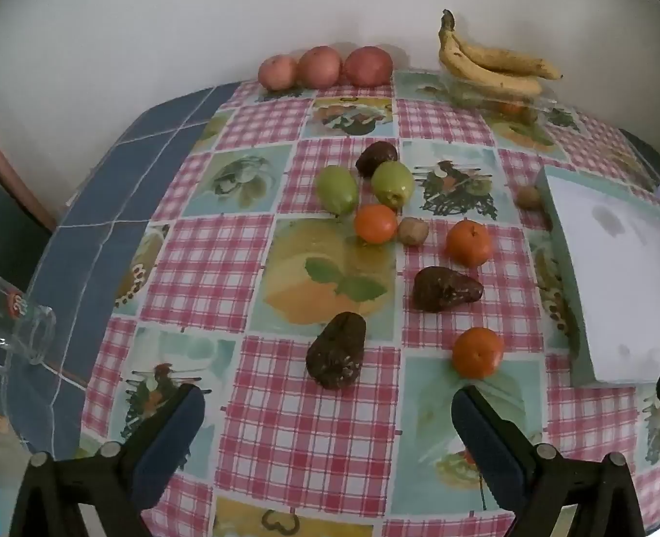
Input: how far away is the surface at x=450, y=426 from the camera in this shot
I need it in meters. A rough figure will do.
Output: 0.17 m
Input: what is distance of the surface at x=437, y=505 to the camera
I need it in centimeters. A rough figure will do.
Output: 14 cm
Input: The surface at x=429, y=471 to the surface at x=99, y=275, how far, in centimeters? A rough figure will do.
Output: 40 cm
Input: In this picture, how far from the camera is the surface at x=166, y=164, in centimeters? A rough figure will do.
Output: 39 cm
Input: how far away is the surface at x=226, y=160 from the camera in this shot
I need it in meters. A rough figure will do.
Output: 0.36 m
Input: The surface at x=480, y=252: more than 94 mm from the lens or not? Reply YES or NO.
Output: YES
